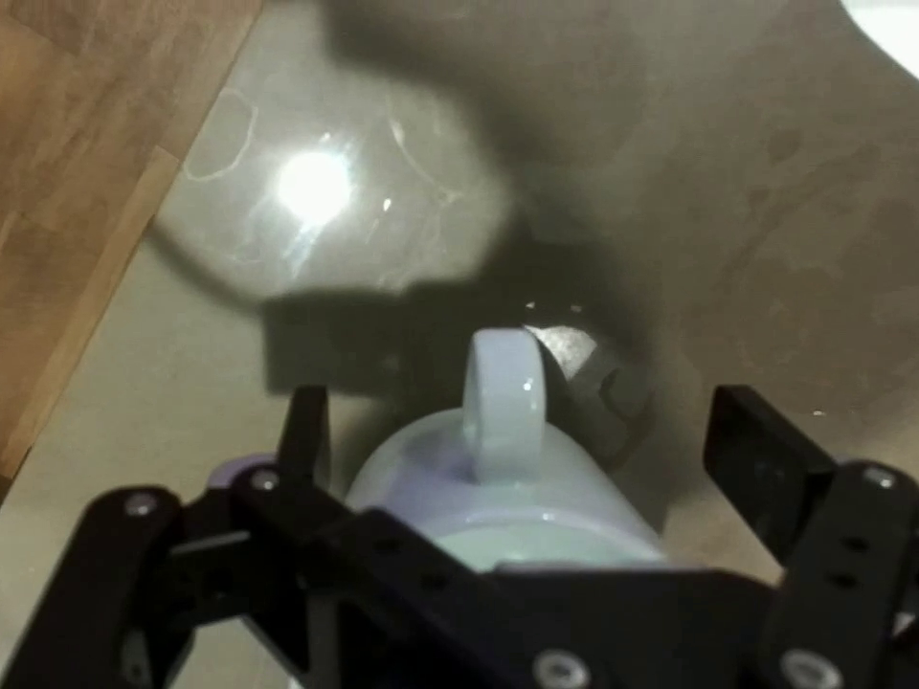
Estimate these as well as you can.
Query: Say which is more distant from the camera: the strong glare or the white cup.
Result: The strong glare
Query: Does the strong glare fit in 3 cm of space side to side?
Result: Yes
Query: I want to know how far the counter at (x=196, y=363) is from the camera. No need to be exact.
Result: Roughly 20 cm
